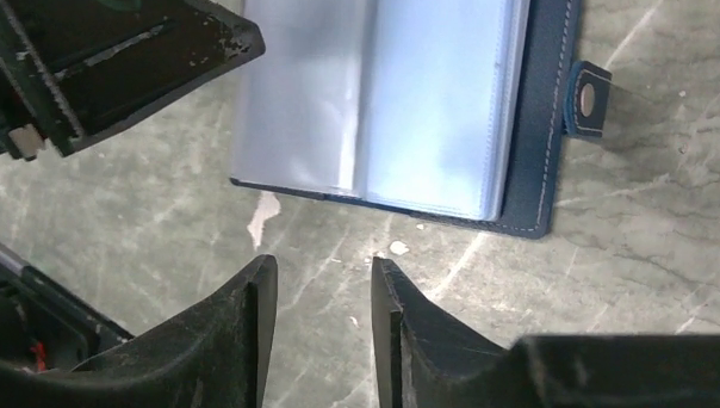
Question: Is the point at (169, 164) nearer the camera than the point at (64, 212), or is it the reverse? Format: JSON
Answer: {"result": "point at (169, 164)"}

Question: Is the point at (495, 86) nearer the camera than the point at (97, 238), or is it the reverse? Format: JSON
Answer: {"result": "point at (495, 86)"}

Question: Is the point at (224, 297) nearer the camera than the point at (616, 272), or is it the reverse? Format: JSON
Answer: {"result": "point at (224, 297)"}

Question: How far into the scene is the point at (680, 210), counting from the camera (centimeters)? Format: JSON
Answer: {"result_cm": 18.0}

